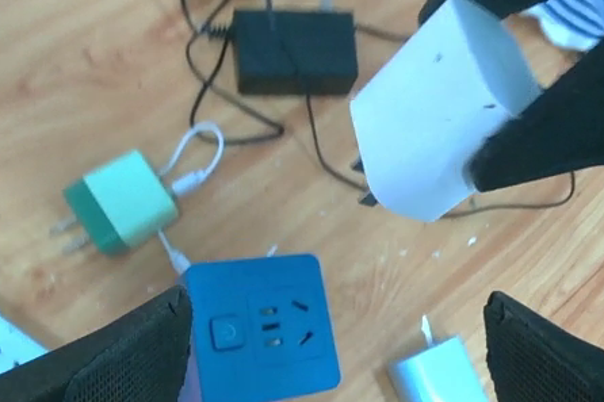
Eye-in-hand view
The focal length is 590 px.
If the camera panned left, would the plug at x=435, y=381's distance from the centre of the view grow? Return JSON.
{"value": "yes"}
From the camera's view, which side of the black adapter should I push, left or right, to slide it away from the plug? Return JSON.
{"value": "right"}
